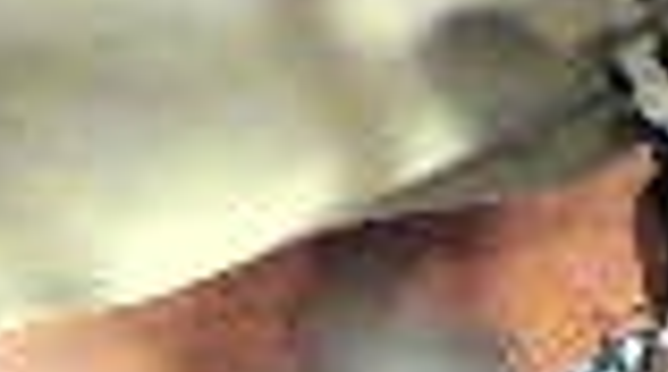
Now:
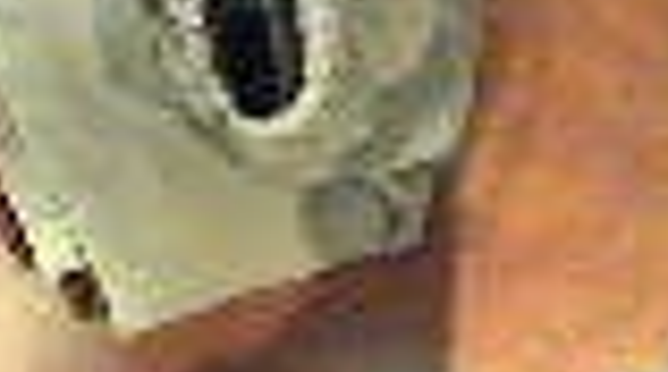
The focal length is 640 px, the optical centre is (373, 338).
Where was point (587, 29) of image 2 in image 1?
out of view
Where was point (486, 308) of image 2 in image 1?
[505, 287]
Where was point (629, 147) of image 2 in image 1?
hidden
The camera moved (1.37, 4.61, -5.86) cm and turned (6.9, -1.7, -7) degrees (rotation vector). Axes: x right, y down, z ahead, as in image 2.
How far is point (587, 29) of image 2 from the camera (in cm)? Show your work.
Match in image 1: out of view, so can't triangulate
Depth by eye ≈ 46.1 cm
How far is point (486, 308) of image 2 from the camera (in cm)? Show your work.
Match in image 1: (505, 287)
Lens distortion: small
With the camera's turn undone = (505, 287) rotated by (-6.9, 1.7, 7) degrees = (525, 382)
Shift in y = 382 − 308 = 74 px
Pixels from centre = 382 − 338 = 44 px
Depth = (focal length × move down − pixels from centre × move ahead) / shift = (640 × 4.61 − 44 × (-5.86)) / 74 = (2950.4 − (-257.84)) / 74 = 3208.24 / 74 = 43.4 cm
